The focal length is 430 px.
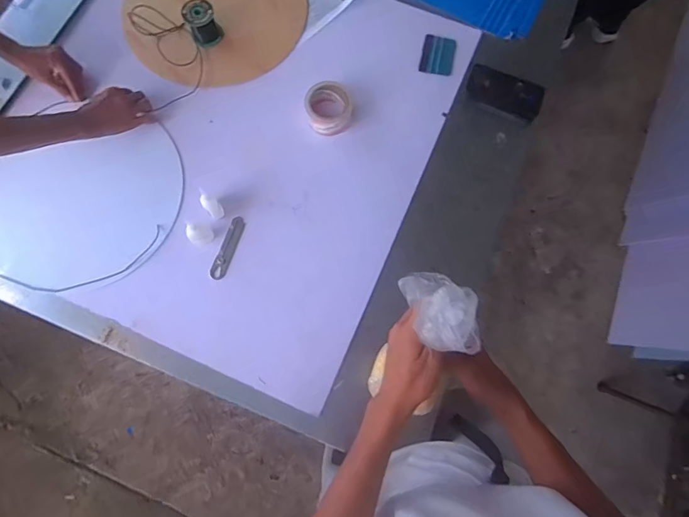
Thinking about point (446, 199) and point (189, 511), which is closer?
point (446, 199)

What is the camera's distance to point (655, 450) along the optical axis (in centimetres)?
141.3

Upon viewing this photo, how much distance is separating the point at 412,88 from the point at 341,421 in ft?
2.27

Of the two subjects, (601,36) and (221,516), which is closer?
(221,516)

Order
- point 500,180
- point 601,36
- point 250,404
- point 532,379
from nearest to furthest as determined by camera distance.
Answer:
point 250,404, point 500,180, point 532,379, point 601,36

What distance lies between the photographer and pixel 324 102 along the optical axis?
0.90m

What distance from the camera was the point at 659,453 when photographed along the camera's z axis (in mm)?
1407

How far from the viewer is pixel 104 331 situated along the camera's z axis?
2.658ft

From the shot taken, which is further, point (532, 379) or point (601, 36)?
point (601, 36)

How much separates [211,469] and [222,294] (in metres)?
0.92

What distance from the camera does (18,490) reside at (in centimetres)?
147.4

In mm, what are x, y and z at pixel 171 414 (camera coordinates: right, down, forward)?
(-604, 547, 1493)

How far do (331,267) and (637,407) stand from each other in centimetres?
124.2

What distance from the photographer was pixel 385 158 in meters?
0.87

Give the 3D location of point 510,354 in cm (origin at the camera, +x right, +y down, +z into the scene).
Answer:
(62.0, 35.9, 159.6)

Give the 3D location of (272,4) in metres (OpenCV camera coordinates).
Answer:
(-0.166, -0.586, 0.985)

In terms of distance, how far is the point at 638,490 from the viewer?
1.45m

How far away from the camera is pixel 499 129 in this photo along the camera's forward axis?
2.984 feet

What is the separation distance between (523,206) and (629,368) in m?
0.67

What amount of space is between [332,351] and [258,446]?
0.83 meters

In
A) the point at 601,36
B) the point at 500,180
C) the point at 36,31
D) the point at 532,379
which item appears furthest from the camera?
the point at 601,36

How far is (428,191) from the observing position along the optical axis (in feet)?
2.83

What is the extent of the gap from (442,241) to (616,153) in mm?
1225
